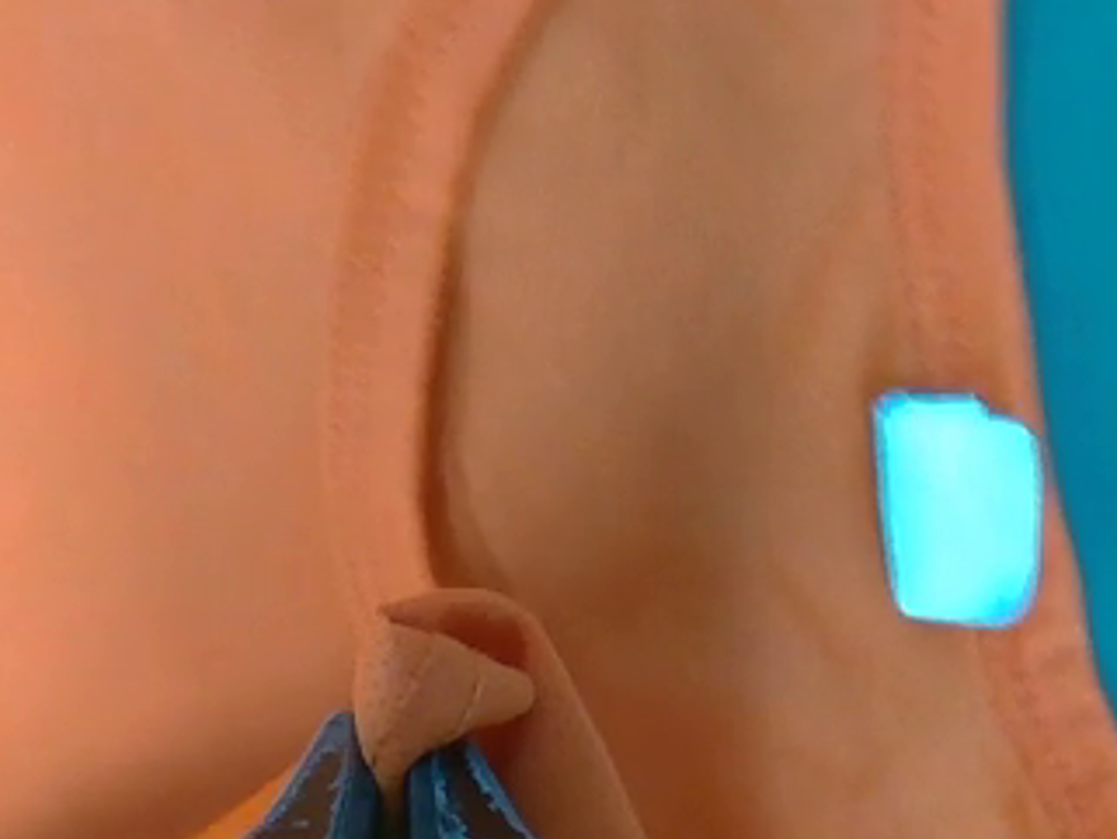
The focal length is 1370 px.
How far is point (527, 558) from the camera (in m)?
0.18
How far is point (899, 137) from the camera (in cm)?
15.7
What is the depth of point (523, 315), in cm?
17.6
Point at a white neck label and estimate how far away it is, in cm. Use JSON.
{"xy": [955, 503], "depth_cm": 16.1}
